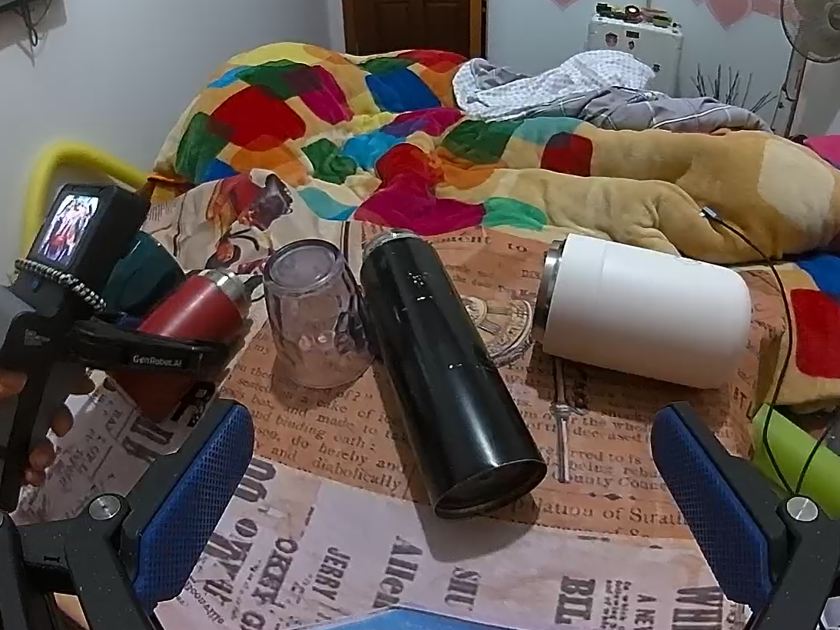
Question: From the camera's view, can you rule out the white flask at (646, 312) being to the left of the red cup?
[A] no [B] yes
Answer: [B]

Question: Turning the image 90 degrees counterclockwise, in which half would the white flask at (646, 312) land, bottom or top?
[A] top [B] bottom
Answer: [A]

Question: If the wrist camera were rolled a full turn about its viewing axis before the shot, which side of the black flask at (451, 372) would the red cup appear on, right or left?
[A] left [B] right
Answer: [A]

